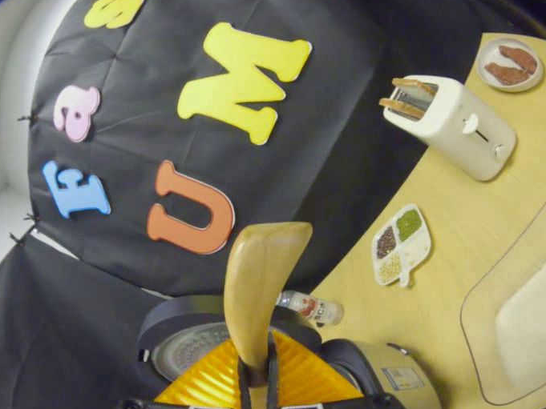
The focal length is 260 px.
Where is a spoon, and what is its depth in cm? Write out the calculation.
Position in the image: (260, 283)
Edges: (224, 278), (278, 298)
Apparent span = sqrt((278 - 224)^2 + (298 - 278)^2) = 58 px
Real span ≈ 2.1 cm
Distance from the camera = focal length * real span / apparent span = 260 * 2.1 / 58 = 9.4 cm
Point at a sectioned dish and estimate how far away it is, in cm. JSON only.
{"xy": [402, 244], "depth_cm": 49.5}
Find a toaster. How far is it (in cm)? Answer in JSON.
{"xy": [455, 123], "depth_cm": 24.1}
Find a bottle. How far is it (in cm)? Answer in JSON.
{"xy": [311, 307], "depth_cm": 53.3}
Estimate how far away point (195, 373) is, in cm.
9.0
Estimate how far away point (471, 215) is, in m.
0.334
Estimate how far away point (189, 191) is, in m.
0.723
